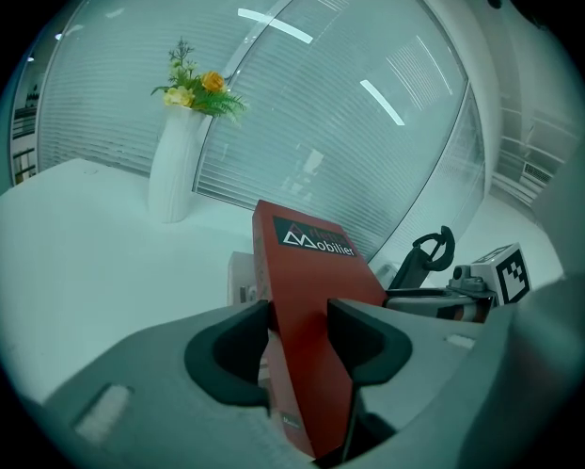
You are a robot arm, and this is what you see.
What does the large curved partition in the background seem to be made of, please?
It seems to be made of glass, with reflections of lights on it.
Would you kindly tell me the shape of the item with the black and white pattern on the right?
Like a cube
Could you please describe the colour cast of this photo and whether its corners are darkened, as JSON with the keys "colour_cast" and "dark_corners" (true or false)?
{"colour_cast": "blue-green", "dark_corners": true}
Compute the depth of the spot at [241, 278] in camera coordinates. Measure in metres.
Roughly 0.198 m.
Along the camera's viewing axis, how much farther is the point at [232, 234] than the point at [306, 345] (metres)?
Close to 0.250 m.
